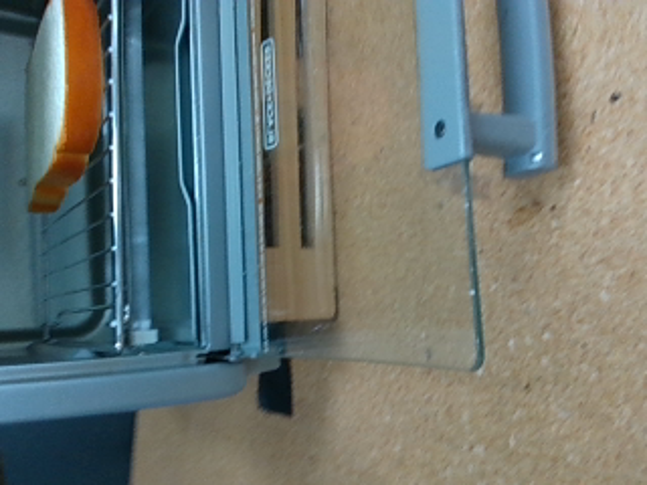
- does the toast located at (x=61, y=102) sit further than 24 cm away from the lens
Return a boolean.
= True
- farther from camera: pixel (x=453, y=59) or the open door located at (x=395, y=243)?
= open door located at (x=395, y=243)
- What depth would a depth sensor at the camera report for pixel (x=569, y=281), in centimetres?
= 24.9
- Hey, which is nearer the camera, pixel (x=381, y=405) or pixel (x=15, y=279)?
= pixel (x=381, y=405)
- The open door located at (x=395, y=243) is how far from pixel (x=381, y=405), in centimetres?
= 9.2
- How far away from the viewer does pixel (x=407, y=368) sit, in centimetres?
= 33.1
